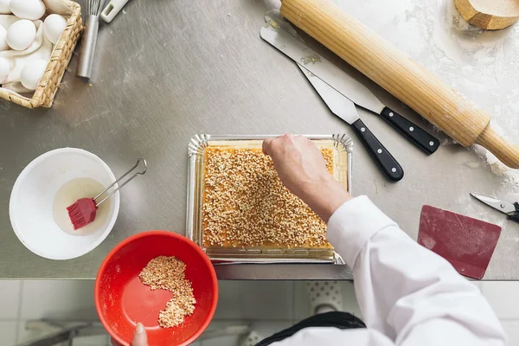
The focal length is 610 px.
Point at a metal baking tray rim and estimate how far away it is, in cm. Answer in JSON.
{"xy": [191, 193], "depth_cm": 102.7}
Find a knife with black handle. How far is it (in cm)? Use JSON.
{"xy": [342, 80], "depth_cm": 105.5}
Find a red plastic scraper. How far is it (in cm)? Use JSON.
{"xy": [458, 240], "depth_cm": 102.0}
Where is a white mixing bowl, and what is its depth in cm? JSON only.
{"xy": [42, 198], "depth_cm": 98.4}
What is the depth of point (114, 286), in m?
0.97
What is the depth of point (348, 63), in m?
1.06
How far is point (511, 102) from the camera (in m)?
1.07
